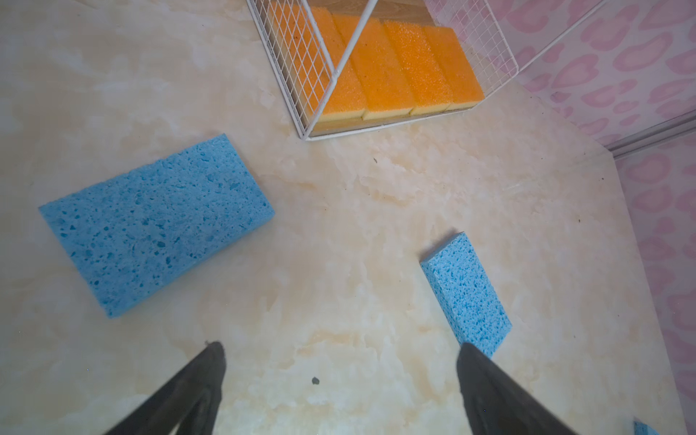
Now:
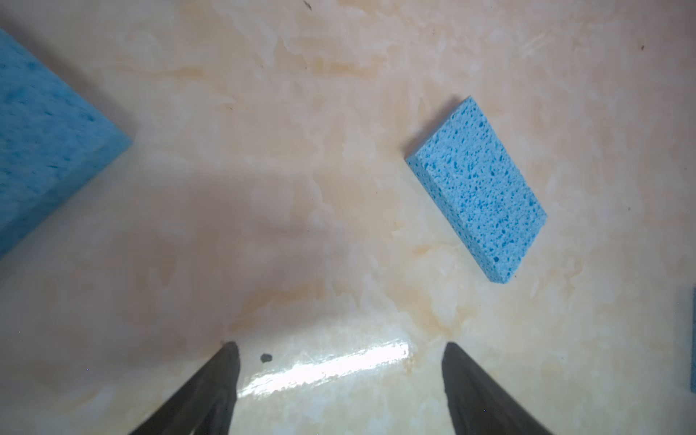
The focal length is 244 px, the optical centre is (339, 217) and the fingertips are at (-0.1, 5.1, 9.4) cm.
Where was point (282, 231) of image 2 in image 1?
[340, 292]
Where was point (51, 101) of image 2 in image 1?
[249, 192]
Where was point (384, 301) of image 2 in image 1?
[396, 361]
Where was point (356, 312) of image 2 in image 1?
[377, 364]
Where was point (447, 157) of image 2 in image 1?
[447, 267]
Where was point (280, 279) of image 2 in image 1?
[333, 325]
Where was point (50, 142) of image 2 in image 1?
[243, 213]
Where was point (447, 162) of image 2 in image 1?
[446, 271]
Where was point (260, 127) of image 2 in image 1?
[338, 223]
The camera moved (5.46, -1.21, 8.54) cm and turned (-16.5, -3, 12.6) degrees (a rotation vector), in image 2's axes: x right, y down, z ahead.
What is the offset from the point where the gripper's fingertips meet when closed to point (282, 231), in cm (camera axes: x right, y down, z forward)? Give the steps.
Same point in image 1: (340, 292)
Lens distortion: small
With the camera's turn undone = (340, 292) rotated by (16.5, 3, -12.6) degrees = (361, 217)
Disparity in x = 361 − 282 = 79 px
Pixels from centre = 361 − 339 = 22 px
Depth = (focal length × move right − pixels from centre × move ahead) / disparity = (244 × 5.46 − 22 × 8.54) / 79 = (1332.24 − 187.88) / 79 = 1144.36 / 79 = 14.5 cm
Right of the camera = (x − centre x) × depth / focal length = (282 − 339) × 14.5 / 244 = -3.4 cm
Down from the camera = (y − centre y) × depth / focal length = (231 − 217) × 14.5 / 244 = 0.8 cm
Offset = (right, down, depth) − fingertips = (-3.4, 0.8, 14.5) − (-0.1, 5.1, 9.4) = (-3.3, -4.3, 5.1) cm
Would the fingertips close on that exact spot? no
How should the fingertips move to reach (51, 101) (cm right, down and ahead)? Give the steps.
Same point in image 1: (249, 192)
Lens distortion: small
With the camera's turn undone = (249, 192) rotated by (16.5, 3, -12.6) degrees = (247, 139)
Disparity in x = 247 − 51 = 196 px
Pixels from centre = 247 − 339 = -92 px
Depth = (focal length × move right − pixels from centre × move ahead) / disparity = (244 × 5.46 − (-92) × 8.54) / 196 = (1332.24 − (-785.68)) / 196 = 2117.92 / 196 = 10.8 cm
Right of the camera ≈ -12.8 cm
Down from the camera ≈ -4.8 cm
Offset = (right, down, depth) − fingertips = (-12.8, -4.8, 10.8) − (-0.1, 5.1, 9.4) = (-12.7, -9.9, 1.4) cm
Would the fingertips close on that exact spot? no
